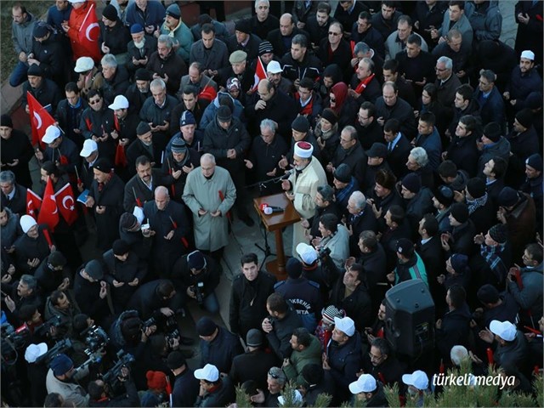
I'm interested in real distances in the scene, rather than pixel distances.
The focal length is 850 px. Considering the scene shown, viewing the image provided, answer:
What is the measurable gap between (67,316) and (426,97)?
5292 mm

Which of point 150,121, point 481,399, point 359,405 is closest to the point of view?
point 481,399

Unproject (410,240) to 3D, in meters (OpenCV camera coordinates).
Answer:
(1.46, 0.39, 8.98)

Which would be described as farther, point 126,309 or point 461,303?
point 126,309

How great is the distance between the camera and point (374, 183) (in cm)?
1025

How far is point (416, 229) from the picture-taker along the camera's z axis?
31.7 feet

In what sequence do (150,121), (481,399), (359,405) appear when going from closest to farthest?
(481,399) < (359,405) < (150,121)

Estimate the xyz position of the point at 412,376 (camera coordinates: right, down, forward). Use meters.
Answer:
(1.28, 1.57, 7.75)

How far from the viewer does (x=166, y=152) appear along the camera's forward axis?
11.0 meters

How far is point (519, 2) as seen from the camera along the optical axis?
43.2 ft

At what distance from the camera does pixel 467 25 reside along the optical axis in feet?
40.8

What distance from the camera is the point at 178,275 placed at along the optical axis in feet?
33.5

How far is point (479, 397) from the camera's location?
223 inches

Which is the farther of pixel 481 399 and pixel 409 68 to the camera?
pixel 409 68

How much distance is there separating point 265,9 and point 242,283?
538cm

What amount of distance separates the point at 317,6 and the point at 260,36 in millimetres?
1005

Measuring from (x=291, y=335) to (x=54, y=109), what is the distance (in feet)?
18.9

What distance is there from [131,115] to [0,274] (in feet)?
9.63

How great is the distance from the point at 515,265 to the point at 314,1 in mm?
6158

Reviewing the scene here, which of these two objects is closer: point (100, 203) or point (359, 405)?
point (359, 405)

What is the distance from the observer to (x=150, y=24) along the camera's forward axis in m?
13.2

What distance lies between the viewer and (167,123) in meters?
11.5

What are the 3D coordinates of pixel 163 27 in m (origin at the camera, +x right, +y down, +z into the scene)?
(-1.64, -2.67, 12.91)
